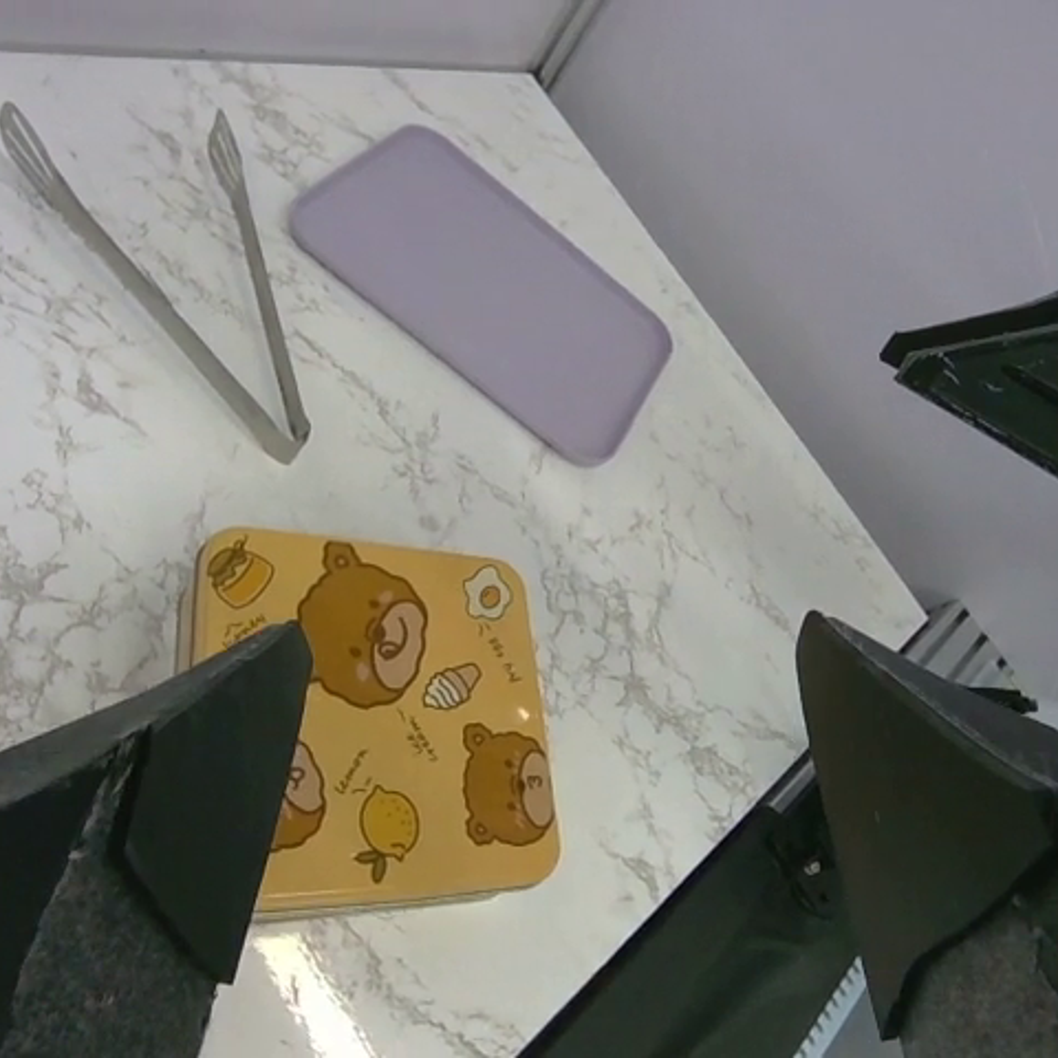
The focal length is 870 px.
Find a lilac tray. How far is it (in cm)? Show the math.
Pixel: (408, 221)
Endpoints: (342, 168), (640, 406)
Apparent size = √((640 − 342)² + (406 − 168)²) = 381 px
Real size ≈ 30.8 cm
Distance = focal length × real size / apparent size = 870 × 30.8 / 381 = 70.3 cm
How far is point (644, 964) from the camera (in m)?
0.499
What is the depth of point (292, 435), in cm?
55.1
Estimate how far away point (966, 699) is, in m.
0.102
